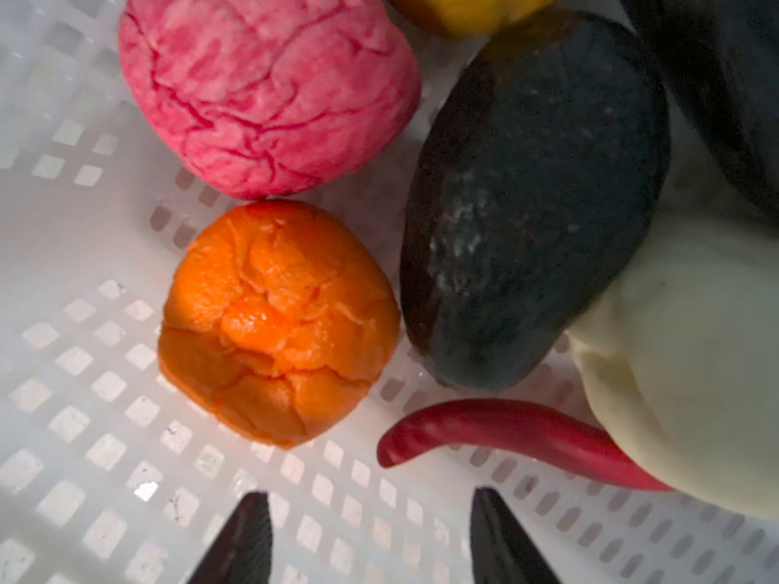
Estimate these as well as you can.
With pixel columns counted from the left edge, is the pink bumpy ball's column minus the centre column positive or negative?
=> Negative
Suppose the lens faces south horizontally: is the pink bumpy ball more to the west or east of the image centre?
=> East
